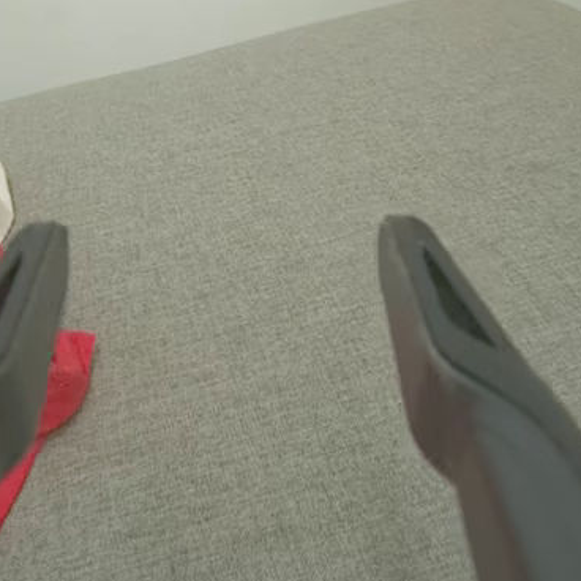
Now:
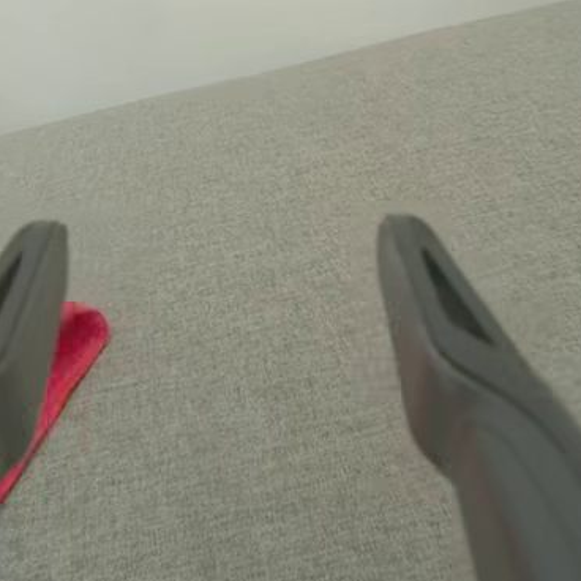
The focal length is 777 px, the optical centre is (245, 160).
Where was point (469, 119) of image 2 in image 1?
[330, 104]
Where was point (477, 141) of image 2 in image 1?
[335, 123]
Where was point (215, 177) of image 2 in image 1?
[92, 163]
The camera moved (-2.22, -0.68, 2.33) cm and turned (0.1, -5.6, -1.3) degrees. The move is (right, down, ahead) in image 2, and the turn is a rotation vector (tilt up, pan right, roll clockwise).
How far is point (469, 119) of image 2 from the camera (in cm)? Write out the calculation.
Match in image 1: (330, 104)
Lens distortion: small
Corrected for the turn = (330, 104) rotated by (-0.1, 5.6, 1.3) degrees = (409, 107)
Parallax in x = 409 - 469 = -60 px
Pixels from centre = 409 - 245 = 164 px
Depth = (focal length * move right - pixels from centre * move ahead) / parallax = (777 * (-2.22) - 164 * 2.33) / (-60) = (-1724.94 - 382.12) / (-60) = -2107.06 / (-60) = 35.1 cm
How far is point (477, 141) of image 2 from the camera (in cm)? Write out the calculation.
Match in image 1: (335, 123)
Lens distortion: small
Corrected for the turn = (335, 123) rotated by (-0.1, 5.6, 1.3) degrees = (414, 127)
Parallax in x = 414 - 477 = -63 px
Pixels from centre = 414 - 245 = 169 px
Depth = (focal length * move right - pixels from centre * move ahead) / parallax = (777 * (-2.22) - 169 * 2.33) / (-63) = (-1724.94 - 393.77) / (-63) = -2118.71 / (-63) = 33.6 cm
